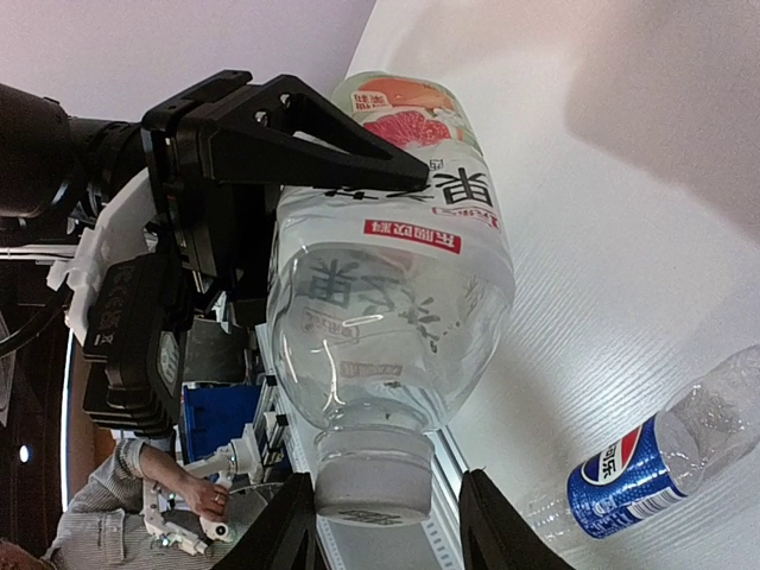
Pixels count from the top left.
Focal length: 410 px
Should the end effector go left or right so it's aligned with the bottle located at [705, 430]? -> Right.
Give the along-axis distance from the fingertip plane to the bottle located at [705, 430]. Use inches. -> It's 2.4 in.
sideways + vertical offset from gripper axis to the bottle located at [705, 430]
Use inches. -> Move 7.6 in right and 2.6 in down.
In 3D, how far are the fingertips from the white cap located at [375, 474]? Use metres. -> That's about 0.010 m.
